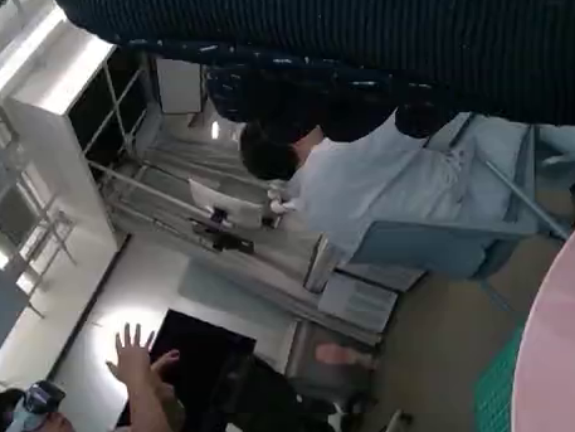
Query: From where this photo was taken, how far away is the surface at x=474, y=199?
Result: about 1.31 m
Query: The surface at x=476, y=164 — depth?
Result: about 1.33 m
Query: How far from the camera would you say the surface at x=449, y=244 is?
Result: about 1.33 m
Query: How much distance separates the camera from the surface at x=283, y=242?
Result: about 4.30 m
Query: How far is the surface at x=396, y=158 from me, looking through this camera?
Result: about 1.27 m
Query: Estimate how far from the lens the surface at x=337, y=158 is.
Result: about 1.31 m
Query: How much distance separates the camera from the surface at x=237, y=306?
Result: about 4.38 m
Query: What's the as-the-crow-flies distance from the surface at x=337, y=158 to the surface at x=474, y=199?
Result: about 0.37 m
